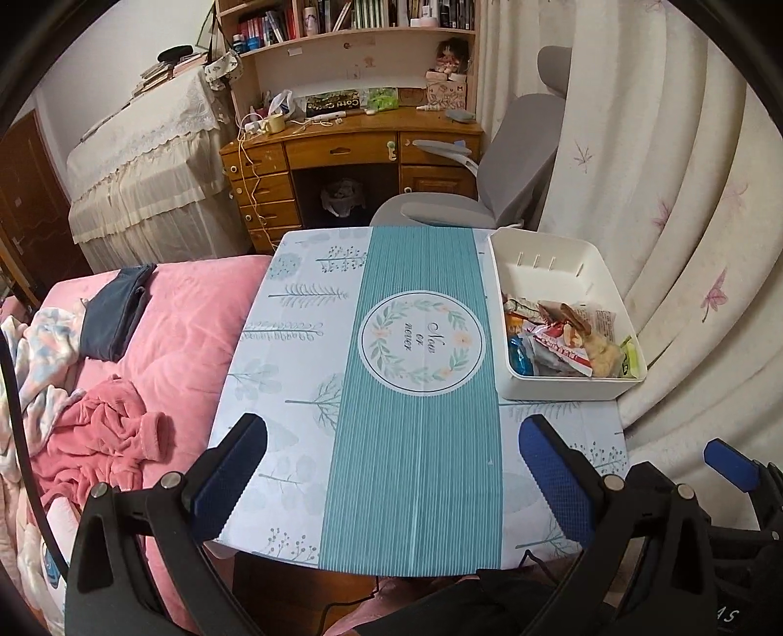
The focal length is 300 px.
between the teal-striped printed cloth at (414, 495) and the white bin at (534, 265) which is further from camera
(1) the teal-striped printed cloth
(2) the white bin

(2)

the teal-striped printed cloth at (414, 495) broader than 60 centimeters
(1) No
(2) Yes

(1)

